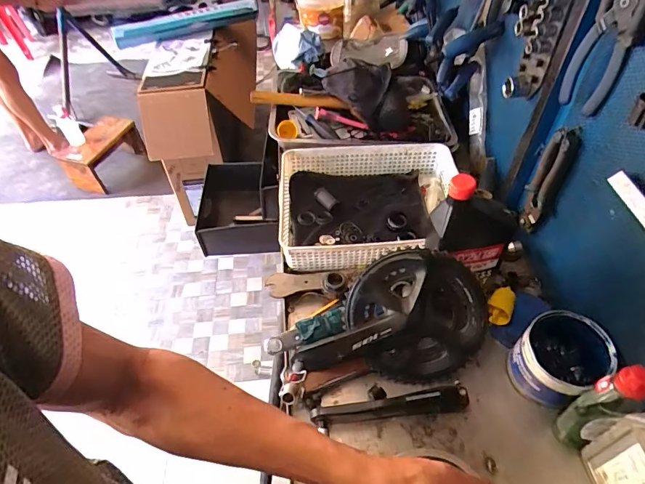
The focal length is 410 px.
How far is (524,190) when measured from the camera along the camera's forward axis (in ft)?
2.199

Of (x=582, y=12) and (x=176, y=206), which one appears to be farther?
(x=176, y=206)

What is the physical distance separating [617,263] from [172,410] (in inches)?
21.61

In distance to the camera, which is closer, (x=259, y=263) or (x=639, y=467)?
(x=639, y=467)

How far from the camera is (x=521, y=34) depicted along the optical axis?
616 mm

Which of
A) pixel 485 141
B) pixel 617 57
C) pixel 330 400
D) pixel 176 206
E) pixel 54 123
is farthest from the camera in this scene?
pixel 54 123

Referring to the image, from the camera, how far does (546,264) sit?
0.673m

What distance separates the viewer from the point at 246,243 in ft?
4.031

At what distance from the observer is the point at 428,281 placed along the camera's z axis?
559 millimetres

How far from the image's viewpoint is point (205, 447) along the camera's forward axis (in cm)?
37.0

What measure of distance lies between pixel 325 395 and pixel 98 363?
1.075 feet

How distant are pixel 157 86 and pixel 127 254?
818 mm

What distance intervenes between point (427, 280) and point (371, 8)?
1012 mm

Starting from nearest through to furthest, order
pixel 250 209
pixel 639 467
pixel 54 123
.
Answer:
pixel 639 467, pixel 250 209, pixel 54 123

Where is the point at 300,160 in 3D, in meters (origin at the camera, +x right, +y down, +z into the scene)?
(-0.044, -0.161, 0.810)

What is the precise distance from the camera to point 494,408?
0.582m

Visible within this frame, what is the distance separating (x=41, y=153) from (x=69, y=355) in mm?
2488

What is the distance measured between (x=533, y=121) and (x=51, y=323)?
66.5 centimetres

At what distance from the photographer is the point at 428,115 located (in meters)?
0.940

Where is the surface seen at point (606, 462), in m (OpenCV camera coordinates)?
(0.320, 0.249, 0.460)

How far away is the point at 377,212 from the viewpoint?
2.617ft

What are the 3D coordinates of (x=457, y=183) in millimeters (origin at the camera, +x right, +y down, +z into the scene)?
(161, -70, 484)
